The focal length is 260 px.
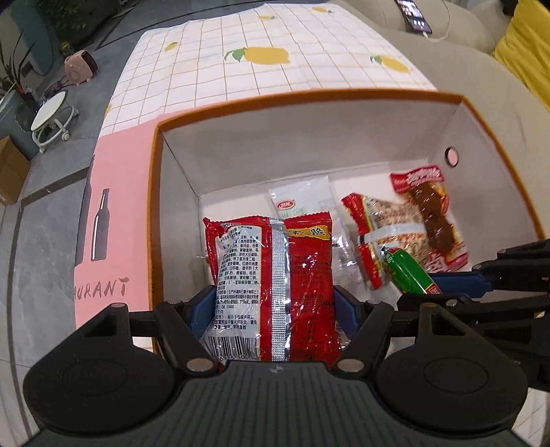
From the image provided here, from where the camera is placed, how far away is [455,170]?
0.23 m

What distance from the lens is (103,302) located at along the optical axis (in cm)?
22.6

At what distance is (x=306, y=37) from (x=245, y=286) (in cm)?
51.8

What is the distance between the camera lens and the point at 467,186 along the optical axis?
22.0cm

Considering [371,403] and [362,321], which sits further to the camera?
[362,321]

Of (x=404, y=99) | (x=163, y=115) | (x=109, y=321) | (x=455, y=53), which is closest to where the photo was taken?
(x=109, y=321)

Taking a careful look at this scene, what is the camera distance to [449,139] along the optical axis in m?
0.23

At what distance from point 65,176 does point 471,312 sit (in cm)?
125.2

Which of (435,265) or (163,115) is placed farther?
(163,115)

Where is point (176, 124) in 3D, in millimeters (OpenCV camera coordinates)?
(-76, -80, 173)

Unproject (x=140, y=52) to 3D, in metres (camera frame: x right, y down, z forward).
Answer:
(-0.327, -0.425, 0.442)

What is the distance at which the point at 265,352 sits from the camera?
119 millimetres

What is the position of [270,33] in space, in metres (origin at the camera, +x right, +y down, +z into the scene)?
(-0.013, -0.420, 0.430)

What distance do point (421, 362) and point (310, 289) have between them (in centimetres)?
8.4

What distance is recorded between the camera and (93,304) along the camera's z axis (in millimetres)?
225

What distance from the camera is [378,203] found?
0.20 metres

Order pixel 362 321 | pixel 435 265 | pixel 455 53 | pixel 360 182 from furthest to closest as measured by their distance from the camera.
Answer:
pixel 455 53 > pixel 360 182 > pixel 435 265 > pixel 362 321

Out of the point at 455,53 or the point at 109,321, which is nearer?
the point at 109,321

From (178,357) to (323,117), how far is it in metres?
0.20

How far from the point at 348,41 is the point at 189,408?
1.951ft

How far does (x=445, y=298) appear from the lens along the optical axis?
117mm

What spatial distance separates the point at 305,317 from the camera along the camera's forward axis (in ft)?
0.42

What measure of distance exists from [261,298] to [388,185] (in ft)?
0.70
